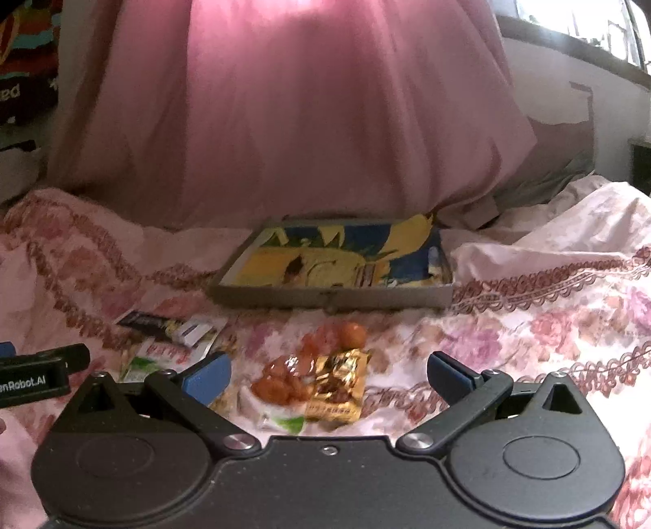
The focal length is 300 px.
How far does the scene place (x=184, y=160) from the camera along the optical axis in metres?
0.733

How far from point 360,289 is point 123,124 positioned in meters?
0.858

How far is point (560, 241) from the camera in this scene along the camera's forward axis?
411 millimetres

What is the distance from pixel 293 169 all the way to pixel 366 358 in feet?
1.816

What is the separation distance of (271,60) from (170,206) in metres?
0.518

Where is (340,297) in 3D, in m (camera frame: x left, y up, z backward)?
(-0.015, -0.021, -0.404)

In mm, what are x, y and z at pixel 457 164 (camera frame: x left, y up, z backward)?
(-272, 248, -572)

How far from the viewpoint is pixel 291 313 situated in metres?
0.422

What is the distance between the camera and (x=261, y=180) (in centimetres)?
75.6

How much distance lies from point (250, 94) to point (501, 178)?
0.628 metres

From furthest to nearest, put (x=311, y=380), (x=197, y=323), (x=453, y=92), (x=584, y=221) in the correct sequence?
1. (x=453, y=92)
2. (x=584, y=221)
3. (x=197, y=323)
4. (x=311, y=380)

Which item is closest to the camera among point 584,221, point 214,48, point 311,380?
point 311,380

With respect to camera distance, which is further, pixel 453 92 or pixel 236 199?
pixel 236 199

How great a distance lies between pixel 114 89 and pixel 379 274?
88.9 centimetres

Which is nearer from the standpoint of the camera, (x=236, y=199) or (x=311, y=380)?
(x=311, y=380)

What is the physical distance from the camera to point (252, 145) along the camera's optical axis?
28.04 inches

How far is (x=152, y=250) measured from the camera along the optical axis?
1.990 feet

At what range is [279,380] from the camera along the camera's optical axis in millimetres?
303

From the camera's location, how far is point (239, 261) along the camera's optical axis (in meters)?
0.536

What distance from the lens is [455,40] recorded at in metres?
0.466

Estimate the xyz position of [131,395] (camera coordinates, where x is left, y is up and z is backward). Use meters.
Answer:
(0.060, -0.035, -0.074)

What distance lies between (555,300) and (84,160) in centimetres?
124.4

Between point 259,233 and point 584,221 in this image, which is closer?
point 584,221
